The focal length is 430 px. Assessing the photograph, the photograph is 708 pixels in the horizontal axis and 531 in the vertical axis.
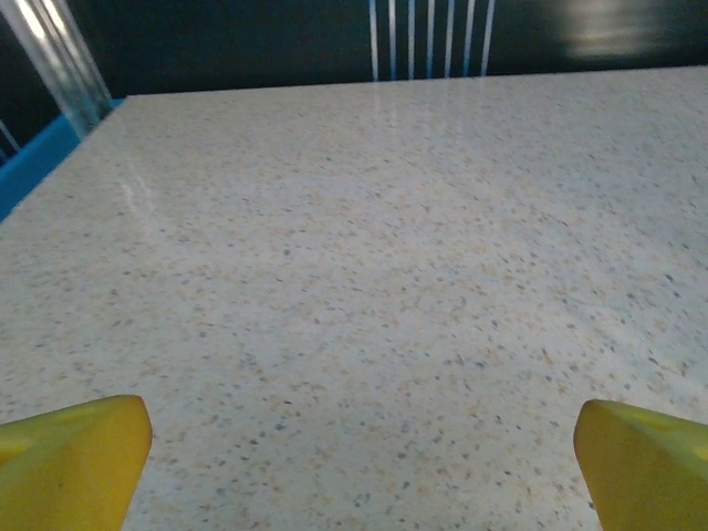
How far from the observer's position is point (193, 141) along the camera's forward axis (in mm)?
380

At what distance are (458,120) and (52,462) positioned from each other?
14.31 inches

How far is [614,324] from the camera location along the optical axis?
20.8 centimetres

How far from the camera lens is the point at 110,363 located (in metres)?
0.218

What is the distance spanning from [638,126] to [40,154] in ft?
1.775

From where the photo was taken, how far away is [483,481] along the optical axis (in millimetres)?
164

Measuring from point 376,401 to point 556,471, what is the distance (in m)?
0.076

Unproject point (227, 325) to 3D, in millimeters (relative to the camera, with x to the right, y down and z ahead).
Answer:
(-67, 32, 229)

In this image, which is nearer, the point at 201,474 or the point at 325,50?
the point at 201,474

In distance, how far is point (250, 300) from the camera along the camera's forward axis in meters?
0.240

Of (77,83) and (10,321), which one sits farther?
(77,83)

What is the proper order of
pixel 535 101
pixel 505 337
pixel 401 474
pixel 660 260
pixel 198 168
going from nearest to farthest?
pixel 401 474, pixel 505 337, pixel 660 260, pixel 198 168, pixel 535 101

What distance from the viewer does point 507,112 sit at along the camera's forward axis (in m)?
0.370

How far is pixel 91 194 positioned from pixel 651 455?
375 millimetres

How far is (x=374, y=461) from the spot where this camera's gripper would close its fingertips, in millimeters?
92

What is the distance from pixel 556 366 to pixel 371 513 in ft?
0.342

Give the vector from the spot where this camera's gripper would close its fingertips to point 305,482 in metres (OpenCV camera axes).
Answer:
(-0.020, 0.052, 0.076)

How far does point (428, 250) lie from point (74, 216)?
0.258 meters

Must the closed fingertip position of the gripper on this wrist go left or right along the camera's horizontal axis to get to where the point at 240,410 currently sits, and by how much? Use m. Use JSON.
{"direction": "left", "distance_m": 0.052}

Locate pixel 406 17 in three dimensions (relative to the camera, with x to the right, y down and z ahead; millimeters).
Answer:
(51, -240, 414)

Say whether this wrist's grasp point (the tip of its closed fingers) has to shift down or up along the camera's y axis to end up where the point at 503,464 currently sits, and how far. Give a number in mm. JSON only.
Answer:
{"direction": "down", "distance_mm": 44}

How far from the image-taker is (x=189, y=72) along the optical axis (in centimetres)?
46.9

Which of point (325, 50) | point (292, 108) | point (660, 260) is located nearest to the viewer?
point (660, 260)

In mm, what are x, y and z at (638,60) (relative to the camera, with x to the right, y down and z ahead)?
(284, -204, 425)

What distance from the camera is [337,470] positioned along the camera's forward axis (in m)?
0.172

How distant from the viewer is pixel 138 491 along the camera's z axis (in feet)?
0.564
